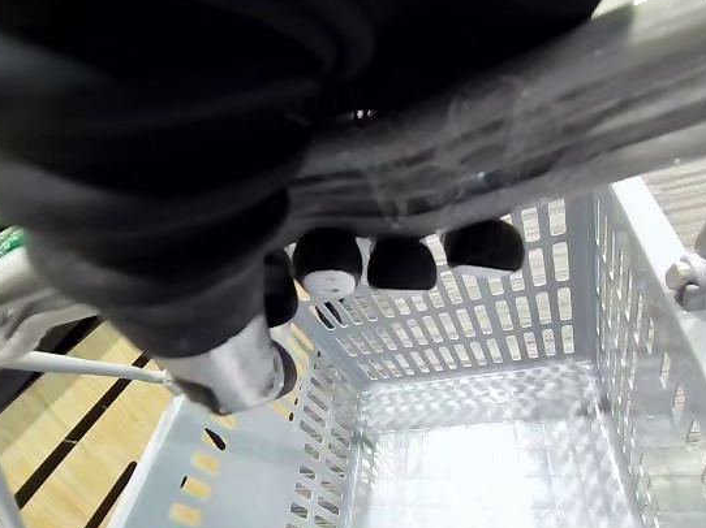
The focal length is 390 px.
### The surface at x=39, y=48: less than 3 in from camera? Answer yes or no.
yes

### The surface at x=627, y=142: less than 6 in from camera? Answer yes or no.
yes

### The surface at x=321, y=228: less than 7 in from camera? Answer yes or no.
yes

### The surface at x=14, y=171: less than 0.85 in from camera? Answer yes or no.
no

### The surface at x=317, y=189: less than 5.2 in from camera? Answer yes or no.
yes

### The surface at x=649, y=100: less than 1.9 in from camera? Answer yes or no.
no

